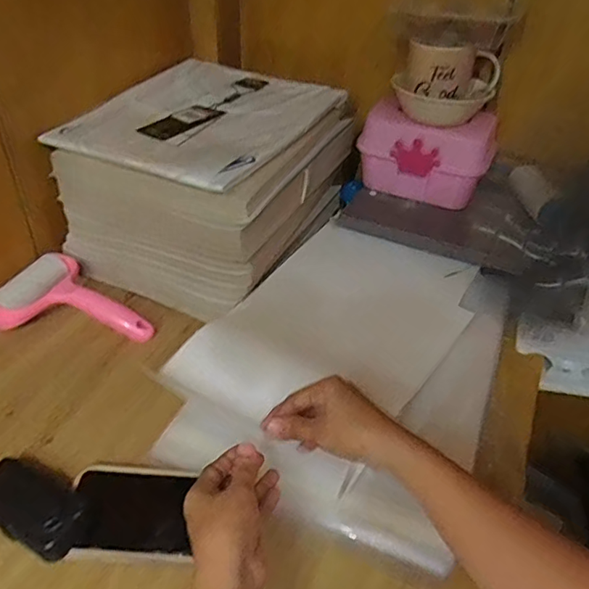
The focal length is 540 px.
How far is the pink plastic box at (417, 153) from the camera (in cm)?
74.1
